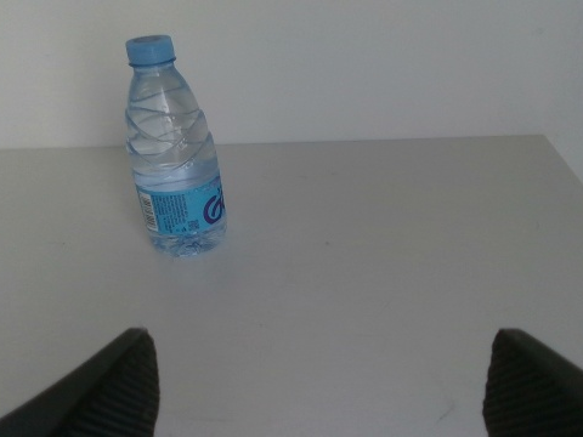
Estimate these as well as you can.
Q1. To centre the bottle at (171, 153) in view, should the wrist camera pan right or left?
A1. Left

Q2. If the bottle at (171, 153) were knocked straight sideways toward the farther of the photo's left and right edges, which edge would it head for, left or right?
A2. Right

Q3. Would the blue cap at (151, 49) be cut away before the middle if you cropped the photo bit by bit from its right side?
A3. No

